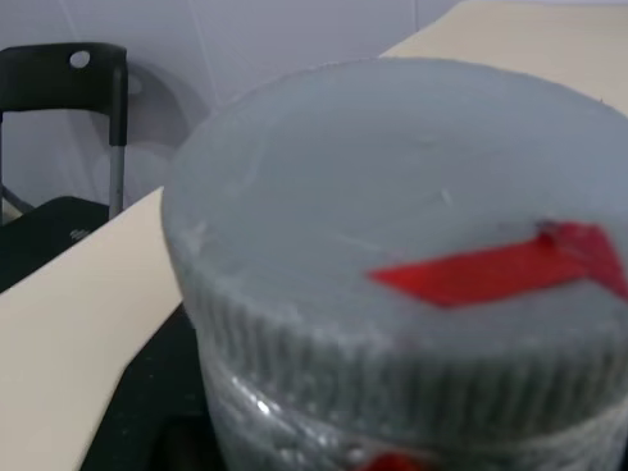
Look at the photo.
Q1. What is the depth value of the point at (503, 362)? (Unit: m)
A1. roughly 0.050 m

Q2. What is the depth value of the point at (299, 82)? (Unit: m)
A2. roughly 0.071 m

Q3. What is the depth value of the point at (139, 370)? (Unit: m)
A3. roughly 0.066 m

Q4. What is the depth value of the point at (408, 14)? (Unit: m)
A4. roughly 0.701 m

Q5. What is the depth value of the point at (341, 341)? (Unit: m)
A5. roughly 0.052 m

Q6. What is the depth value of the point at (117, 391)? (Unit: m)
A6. roughly 0.064 m

